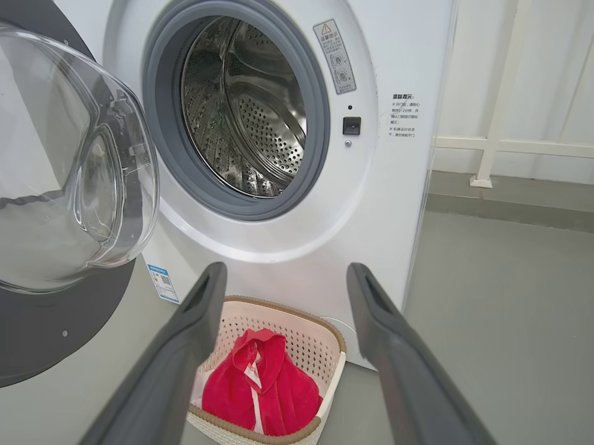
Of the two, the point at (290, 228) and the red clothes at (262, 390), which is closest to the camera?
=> The red clothes at (262, 390)
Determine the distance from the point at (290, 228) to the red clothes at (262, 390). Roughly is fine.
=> 27 cm
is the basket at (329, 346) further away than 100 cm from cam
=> No
